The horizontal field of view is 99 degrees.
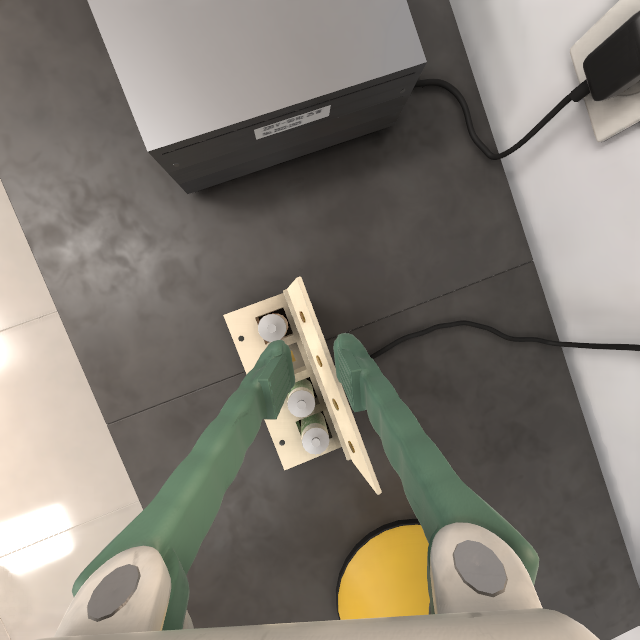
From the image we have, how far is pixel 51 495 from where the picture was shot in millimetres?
1051

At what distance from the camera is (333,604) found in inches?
12.73

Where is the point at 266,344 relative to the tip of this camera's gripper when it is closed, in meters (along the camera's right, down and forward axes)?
(-0.051, -0.001, 0.105)

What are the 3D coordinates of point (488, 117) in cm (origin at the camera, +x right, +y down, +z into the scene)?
(20.8, -25.0, 33.6)

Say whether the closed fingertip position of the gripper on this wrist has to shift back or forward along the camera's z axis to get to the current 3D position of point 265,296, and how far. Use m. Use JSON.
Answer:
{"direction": "forward", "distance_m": 0.131}

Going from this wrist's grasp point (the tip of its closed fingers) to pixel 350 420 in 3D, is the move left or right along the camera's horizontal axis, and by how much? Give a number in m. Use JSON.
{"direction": "right", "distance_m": 0.026}

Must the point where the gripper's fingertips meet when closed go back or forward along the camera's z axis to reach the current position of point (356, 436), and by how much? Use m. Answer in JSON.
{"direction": "forward", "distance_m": 0.023}

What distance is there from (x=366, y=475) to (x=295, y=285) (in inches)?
6.17

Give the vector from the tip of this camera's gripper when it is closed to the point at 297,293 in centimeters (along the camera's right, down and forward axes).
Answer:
(-1.3, -4.6, 3.0)

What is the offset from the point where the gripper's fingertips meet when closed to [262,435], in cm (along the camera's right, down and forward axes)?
(-6.2, 10.6, 13.6)

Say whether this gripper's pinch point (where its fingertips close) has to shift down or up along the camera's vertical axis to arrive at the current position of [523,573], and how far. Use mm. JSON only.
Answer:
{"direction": "down", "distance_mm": 23}

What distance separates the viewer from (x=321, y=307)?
1.023ft

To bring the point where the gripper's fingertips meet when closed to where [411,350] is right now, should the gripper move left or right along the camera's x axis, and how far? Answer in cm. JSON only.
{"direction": "right", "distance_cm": 11.2}

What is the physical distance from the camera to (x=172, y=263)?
0.975 feet

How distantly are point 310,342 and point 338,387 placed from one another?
4.9 cm

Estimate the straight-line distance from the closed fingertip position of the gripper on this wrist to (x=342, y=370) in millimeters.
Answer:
25

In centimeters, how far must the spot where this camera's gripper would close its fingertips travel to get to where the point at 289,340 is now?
10.4

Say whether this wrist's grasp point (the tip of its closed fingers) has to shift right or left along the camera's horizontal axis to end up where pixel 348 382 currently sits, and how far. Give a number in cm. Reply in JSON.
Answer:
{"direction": "right", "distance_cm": 1.9}

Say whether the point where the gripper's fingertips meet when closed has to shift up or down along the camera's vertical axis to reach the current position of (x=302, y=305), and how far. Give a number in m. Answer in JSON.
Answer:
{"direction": "up", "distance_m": 0.037}

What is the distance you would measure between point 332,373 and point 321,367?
1.17 inches
